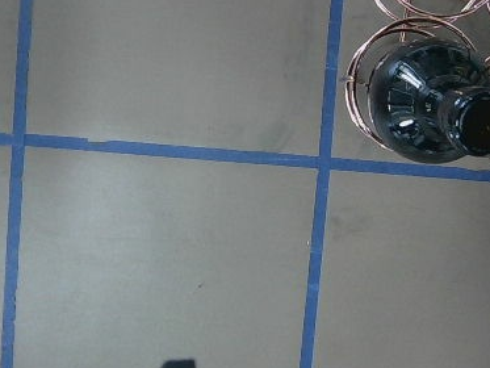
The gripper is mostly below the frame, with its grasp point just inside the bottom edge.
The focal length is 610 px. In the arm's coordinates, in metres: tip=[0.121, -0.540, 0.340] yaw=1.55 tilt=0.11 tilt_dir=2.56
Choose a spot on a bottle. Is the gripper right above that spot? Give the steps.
Bottle: pixel (449, 125)
Spot straight below the gripper: (330, 212)
Offset right in the image: about 0.041 m
Offset up in the image: about 0.065 m
Image right, in the arm's axes = (cos(yaw), sin(yaw)) = (cos(1.55), sin(1.55)) = (0.021, 1.000)
Image up, in the arm's axes = (-sin(yaw), cos(yaw)) = (-1.000, 0.021)
Move = offset right * image right + offset up * image up = 0.041 * (0.021, 1.000) + 0.065 * (-1.000, 0.021) = (-0.064, 0.042) m
New position = tip + move = (0.121, -0.540) + (-0.064, 0.042) = (0.057, -0.498) m
Length of the move = sqrt((-0.064)^2 + 0.042^2) = 0.077 m
Lined up (within 0.02 m)? 0.077 >= 0.02, so no
